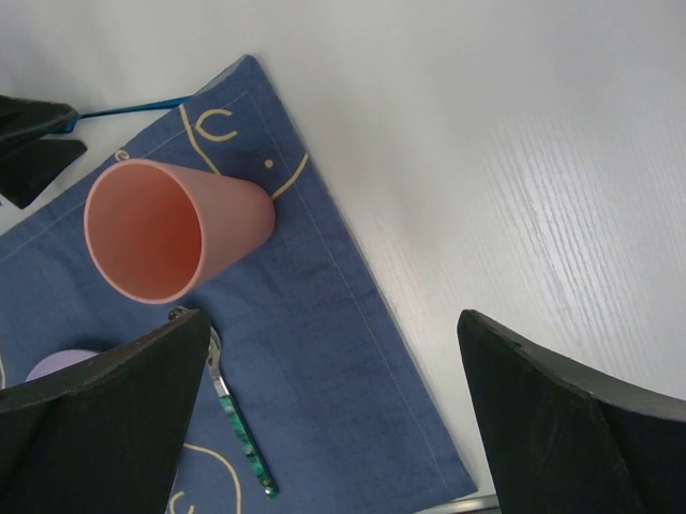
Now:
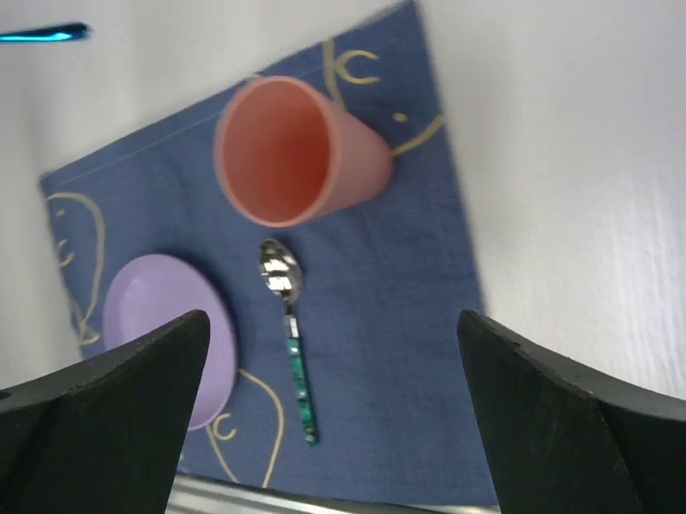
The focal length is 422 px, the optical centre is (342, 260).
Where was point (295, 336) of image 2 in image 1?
[227, 394]
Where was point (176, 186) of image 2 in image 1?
[67, 276]
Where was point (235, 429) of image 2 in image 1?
[193, 506]
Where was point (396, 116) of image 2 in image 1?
[265, 163]
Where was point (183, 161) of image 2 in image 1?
[69, 249]
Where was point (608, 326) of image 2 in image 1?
[499, 307]
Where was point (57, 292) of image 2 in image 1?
out of view
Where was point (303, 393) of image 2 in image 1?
[250, 448]
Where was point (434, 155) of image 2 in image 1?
[309, 191]
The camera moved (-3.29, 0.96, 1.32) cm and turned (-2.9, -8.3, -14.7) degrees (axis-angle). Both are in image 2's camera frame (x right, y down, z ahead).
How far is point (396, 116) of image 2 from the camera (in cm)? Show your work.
Same point in image 1: (265, 163)
Lens distortion: small
Without the rotation = (265, 163) rotated by (2.9, 8.3, 14.7) degrees = (355, 133)
Disparity in x = 355 - 396 = -41 px
Pixels from centre = 355 - 342 = 13 px
Depth = (focal length × move right - pixels from centre × move ahead) / disparity = (422 × (-3.29) - 13 × 1.32) / (-41) = (-1388.38 - 17.16) / (-41) = -1405.54 / (-41) = 34.3 cm
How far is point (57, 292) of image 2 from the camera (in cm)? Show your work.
Same point in image 1: out of view, so can't triangulate
Depth by eye ≈ 58.5 cm
